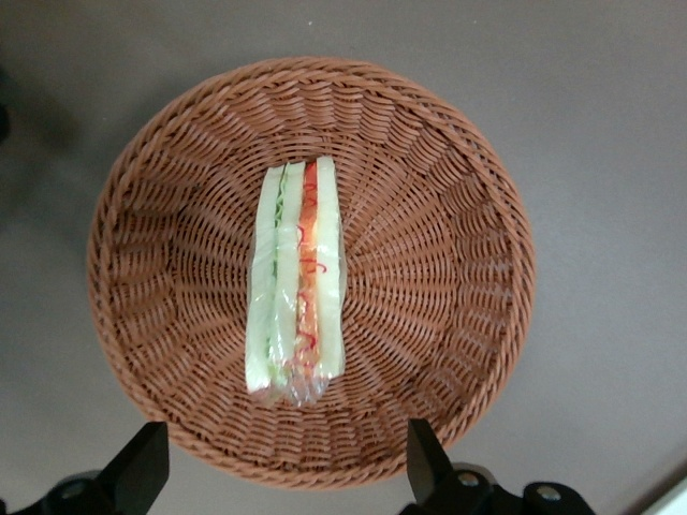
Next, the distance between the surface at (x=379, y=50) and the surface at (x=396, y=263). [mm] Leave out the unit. 152
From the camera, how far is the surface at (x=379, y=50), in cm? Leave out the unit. 29.4
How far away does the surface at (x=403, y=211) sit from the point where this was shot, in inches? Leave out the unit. 11.7
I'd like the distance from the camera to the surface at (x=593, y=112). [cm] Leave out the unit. 30.4
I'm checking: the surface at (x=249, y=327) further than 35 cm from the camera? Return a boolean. false
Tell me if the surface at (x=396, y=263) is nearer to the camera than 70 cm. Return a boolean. true
